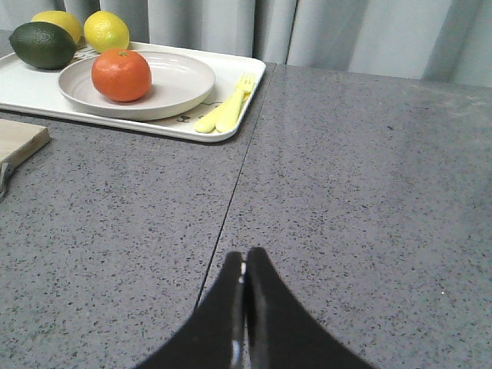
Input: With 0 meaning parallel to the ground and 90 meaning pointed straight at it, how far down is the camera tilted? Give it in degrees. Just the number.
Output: 37
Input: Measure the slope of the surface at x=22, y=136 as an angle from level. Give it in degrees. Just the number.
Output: 1
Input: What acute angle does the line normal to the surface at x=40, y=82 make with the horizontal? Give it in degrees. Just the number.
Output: 90
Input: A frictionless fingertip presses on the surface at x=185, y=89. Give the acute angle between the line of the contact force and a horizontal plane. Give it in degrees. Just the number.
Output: 87
